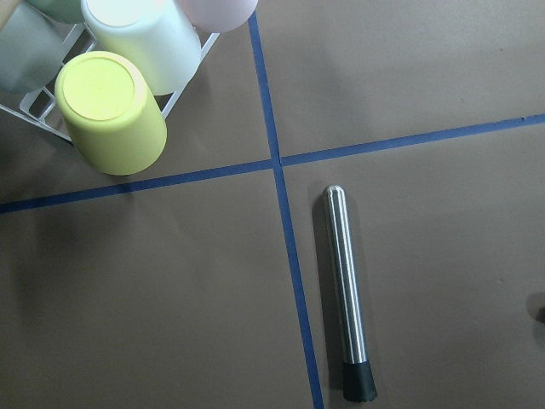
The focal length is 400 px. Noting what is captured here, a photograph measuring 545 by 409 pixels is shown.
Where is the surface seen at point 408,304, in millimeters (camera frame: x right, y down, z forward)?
(137, 99, 400)

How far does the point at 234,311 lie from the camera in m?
0.398

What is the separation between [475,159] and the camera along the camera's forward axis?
412 millimetres

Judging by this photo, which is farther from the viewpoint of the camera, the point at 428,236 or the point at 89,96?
the point at 428,236

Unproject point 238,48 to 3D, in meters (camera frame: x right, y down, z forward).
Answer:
(-0.037, -0.167, 0.419)

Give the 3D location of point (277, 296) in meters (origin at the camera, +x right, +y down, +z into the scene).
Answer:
(0.004, 0.090, 0.400)

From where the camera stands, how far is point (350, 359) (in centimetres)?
37.9

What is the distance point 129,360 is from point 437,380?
1.010ft

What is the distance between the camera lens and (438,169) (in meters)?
0.411

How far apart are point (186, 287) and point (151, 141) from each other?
163 millimetres

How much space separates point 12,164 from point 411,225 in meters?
0.416

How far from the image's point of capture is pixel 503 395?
1.294 ft

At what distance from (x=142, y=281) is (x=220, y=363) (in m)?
0.113

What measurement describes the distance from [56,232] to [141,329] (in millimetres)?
132

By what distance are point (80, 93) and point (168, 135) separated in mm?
161

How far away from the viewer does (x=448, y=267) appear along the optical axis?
0.404m

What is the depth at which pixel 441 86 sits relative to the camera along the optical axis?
41.8cm

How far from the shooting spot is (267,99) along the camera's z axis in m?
0.416

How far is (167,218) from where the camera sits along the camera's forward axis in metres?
0.405

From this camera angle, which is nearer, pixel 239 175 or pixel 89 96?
pixel 89 96

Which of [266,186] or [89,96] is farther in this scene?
[266,186]
